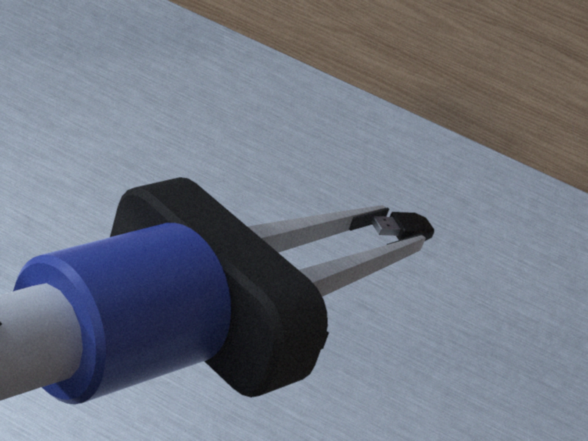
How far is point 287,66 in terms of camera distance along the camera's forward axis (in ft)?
3.776

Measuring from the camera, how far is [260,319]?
0.663 m

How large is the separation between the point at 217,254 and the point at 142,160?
43.7 centimetres

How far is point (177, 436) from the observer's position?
3.249ft

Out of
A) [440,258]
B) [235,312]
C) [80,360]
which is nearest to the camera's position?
[80,360]

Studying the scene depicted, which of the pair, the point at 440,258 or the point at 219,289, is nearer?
the point at 219,289

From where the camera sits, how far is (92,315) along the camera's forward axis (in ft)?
2.037

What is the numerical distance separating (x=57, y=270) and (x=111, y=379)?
52 millimetres

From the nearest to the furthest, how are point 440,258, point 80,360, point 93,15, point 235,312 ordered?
1. point 80,360
2. point 235,312
3. point 440,258
4. point 93,15

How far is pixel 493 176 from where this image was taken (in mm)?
1099

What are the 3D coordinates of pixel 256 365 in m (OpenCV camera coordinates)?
(-0.017, 0.066, 0.671)

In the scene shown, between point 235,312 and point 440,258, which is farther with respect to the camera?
point 440,258

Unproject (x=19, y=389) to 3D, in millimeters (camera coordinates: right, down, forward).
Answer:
(-114, 71, 617)

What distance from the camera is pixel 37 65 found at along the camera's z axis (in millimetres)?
1151

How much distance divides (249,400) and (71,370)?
38.2 cm

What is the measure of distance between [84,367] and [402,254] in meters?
0.215

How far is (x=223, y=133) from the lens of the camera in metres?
1.118

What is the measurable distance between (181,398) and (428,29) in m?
1.046

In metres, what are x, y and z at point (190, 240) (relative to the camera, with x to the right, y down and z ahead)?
(-0.047, 0.009, 0.672)

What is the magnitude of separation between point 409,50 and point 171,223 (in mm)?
1277

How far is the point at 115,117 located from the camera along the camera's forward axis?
1.126 meters

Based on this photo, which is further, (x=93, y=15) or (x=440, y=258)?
(x=93, y=15)

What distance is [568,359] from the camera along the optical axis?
102.0 cm
